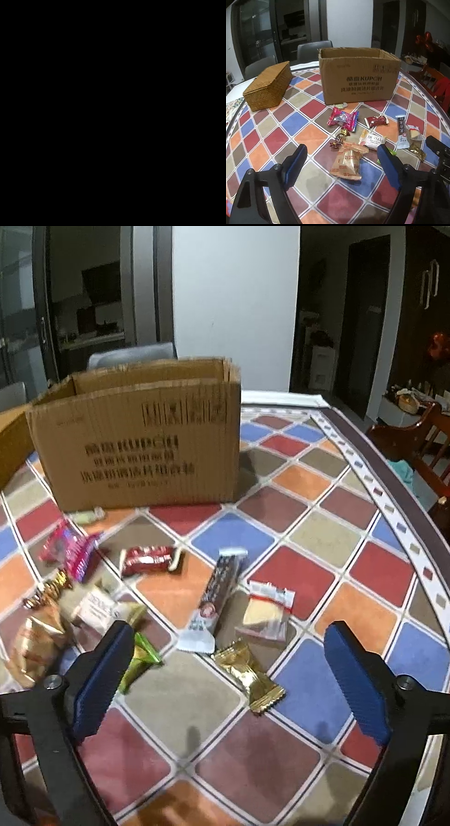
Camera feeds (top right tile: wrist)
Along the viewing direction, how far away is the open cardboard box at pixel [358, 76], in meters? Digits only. 0.267
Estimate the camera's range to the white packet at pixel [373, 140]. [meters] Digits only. 0.212
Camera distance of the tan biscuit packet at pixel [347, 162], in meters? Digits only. 0.175
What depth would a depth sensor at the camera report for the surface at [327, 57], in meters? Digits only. 0.350
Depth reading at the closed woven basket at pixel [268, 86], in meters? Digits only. 0.291
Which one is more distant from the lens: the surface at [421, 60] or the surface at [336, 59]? surface at [421, 60]
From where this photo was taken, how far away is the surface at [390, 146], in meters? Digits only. 0.225
